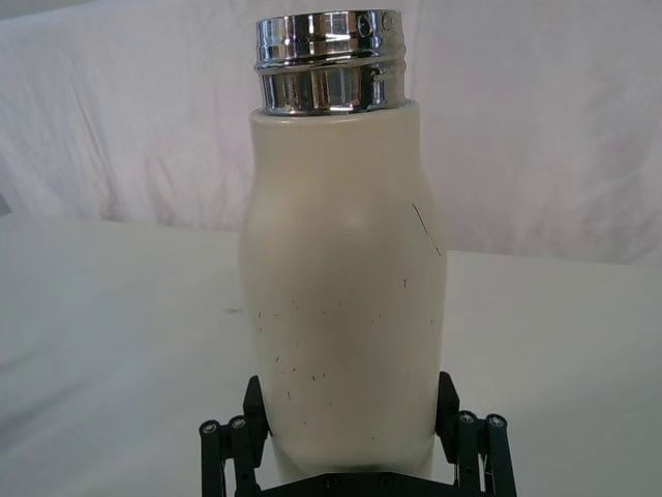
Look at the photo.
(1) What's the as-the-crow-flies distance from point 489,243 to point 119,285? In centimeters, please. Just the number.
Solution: 45
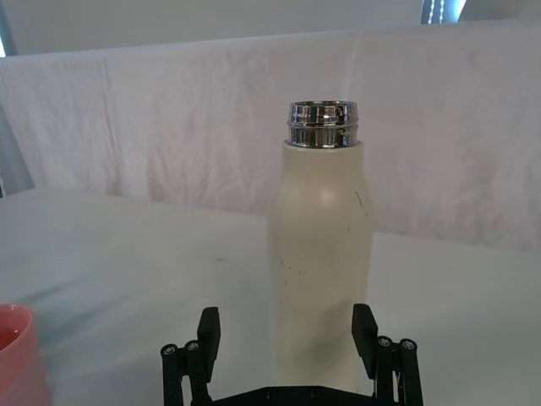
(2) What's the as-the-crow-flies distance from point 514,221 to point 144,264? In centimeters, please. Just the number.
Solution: 57
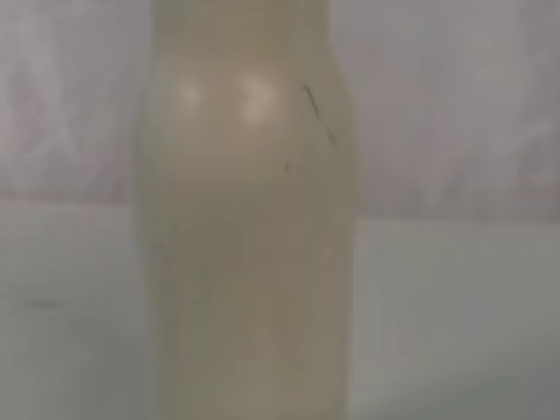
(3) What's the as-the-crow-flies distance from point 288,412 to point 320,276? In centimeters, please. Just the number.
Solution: 4
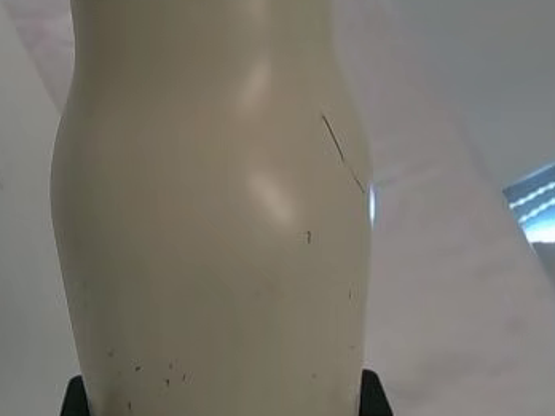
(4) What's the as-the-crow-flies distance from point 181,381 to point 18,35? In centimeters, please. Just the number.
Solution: 57
